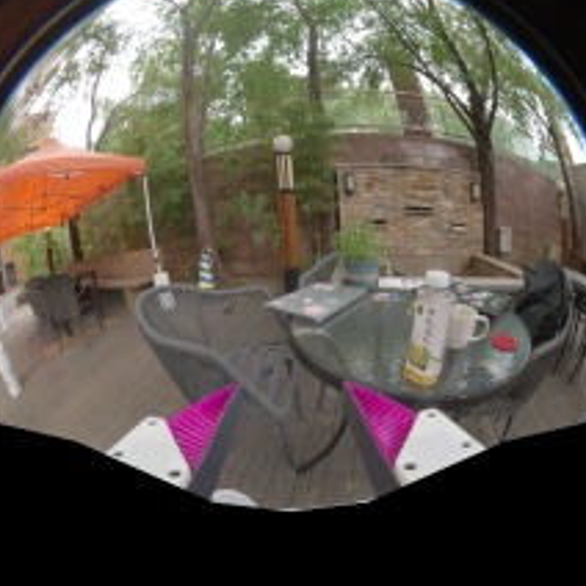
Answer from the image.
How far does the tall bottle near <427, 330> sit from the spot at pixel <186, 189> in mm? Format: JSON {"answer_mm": 3486}
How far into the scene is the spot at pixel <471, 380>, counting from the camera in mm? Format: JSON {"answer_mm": 346}
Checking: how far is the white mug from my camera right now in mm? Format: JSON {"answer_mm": 407}
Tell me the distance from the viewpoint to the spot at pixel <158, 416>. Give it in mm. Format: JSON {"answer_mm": 1093}
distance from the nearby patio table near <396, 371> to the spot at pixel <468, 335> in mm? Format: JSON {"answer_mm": 192}
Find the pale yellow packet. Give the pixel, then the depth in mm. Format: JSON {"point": null, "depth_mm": null}
